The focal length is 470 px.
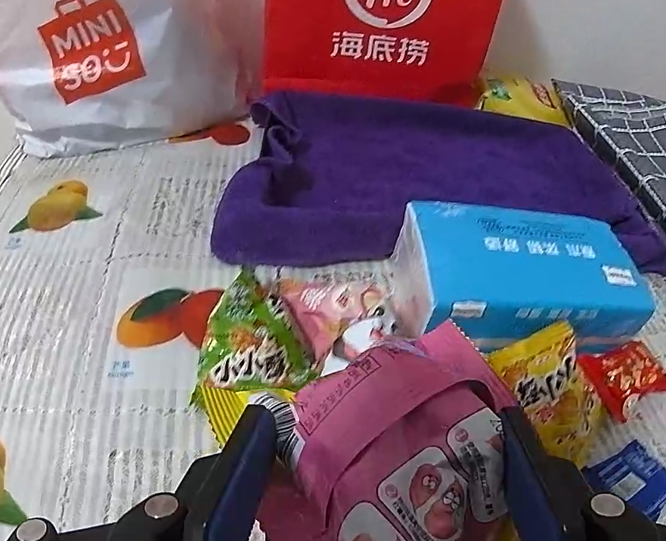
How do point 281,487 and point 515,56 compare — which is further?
point 515,56

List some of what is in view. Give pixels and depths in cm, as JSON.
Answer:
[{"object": "blue packet", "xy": [640, 466], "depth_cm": 19.5}, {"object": "purple towel", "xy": [421, 180], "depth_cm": 40.5}, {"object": "large pink snack bag", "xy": [398, 497], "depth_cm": 9.1}, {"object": "green packet", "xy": [247, 353], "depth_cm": 21.3}]

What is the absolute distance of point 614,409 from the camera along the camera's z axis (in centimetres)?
23.4

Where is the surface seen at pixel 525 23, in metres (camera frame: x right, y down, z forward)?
(0.246, -0.336, 0.518)

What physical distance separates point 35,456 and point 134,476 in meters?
0.062

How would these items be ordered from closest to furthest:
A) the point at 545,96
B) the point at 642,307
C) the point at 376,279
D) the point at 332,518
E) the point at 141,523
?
the point at 141,523, the point at 332,518, the point at 642,307, the point at 376,279, the point at 545,96

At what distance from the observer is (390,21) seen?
0.402 meters

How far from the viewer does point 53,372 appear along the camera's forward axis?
0.780ft

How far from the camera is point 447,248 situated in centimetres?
25.2

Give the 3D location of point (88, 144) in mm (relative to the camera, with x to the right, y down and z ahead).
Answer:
(-244, -126, 405)

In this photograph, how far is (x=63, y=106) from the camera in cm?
36.6

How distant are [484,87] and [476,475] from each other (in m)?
0.494

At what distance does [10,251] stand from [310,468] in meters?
0.330

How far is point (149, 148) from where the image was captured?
1.364 feet

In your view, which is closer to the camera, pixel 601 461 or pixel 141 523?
pixel 141 523

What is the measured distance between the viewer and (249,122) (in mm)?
468

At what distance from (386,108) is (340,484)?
0.424 metres

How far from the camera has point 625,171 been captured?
1.333ft
